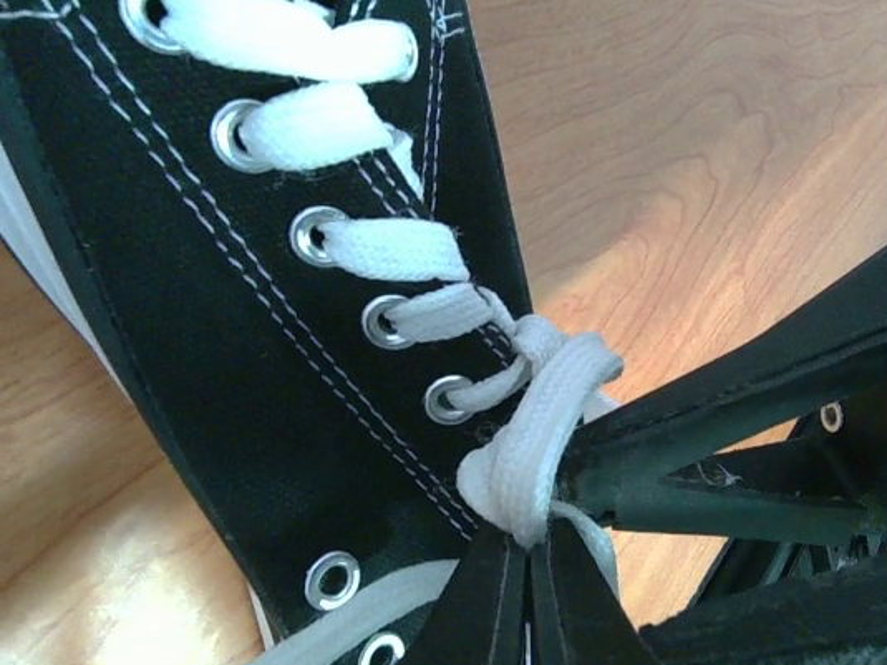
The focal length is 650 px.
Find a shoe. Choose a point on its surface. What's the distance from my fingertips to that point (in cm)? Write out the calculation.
Where the fingertips would meet: pixel (529, 555), depth ≈ 9.5 cm
Shoe: pixel (256, 194), depth ≈ 8.8 cm
Ahead = object depth − fingertip depth = 8.8 − 9.5 = -0.7 cm
Right of the fingertips ≈ -3.7 cm
Down from the fingertips ≈ -5.2 cm
Total distance = √(ahead² + right² + down²) = √((-0.7)² + (-3.7)² + (-5.2)²) = 6.4 cm
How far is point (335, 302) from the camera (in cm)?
9.8
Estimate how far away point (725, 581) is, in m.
0.27
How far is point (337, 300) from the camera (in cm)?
9.8
